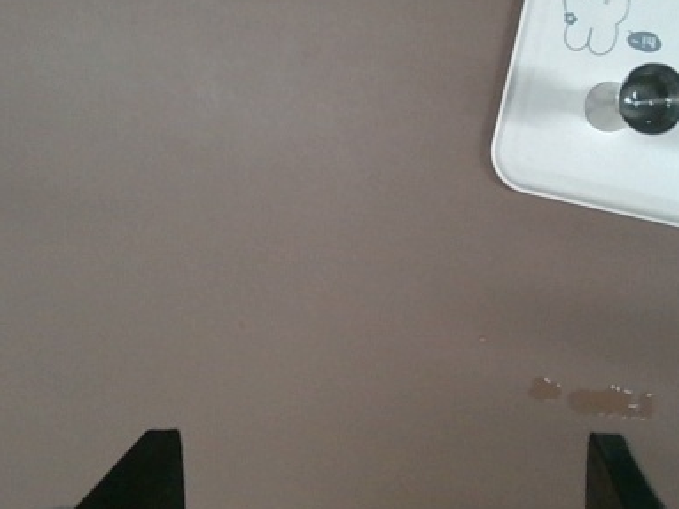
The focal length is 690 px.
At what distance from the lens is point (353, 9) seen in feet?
1.811

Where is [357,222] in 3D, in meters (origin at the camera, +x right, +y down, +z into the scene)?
(0.016, -0.027, 0.580)

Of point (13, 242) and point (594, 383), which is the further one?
point (13, 242)

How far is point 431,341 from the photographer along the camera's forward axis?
0.588 metres

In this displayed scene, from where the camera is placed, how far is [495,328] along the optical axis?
579mm

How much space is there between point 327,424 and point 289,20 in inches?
13.55

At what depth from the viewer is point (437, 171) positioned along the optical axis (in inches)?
22.22

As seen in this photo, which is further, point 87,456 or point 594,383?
point 87,456

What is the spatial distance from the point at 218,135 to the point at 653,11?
37.1 centimetres

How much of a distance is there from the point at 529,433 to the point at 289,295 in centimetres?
23.9

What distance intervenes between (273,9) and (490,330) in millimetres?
322

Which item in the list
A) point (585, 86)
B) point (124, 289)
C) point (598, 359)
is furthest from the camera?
point (124, 289)

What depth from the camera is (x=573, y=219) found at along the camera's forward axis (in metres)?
0.556

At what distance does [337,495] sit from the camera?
0.622 meters

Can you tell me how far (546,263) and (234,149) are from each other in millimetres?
278

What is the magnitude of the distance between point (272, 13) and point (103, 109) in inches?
6.38

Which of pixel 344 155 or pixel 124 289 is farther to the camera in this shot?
pixel 124 289

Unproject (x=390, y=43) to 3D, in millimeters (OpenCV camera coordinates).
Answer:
(42, -173, 552)

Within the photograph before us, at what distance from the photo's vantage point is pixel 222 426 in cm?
62.5

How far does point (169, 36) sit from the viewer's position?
57.6 centimetres

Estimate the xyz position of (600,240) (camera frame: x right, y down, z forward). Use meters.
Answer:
(0.219, -0.012, 0.555)

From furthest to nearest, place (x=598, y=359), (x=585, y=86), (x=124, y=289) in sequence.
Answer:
(x=124, y=289) > (x=598, y=359) > (x=585, y=86)

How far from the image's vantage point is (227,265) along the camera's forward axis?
1.971 feet
